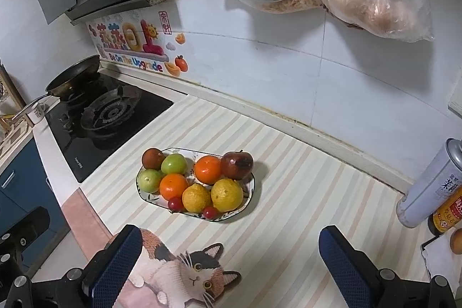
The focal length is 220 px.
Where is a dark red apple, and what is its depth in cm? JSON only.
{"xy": [237, 165], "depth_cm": 42.6}
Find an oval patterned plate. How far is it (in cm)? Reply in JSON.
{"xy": [251, 185], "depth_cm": 45.9}
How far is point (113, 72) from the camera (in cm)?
99.9
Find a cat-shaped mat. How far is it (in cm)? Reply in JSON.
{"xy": [179, 270], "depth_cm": 38.6}
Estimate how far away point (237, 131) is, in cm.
60.0
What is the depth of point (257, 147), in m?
0.555
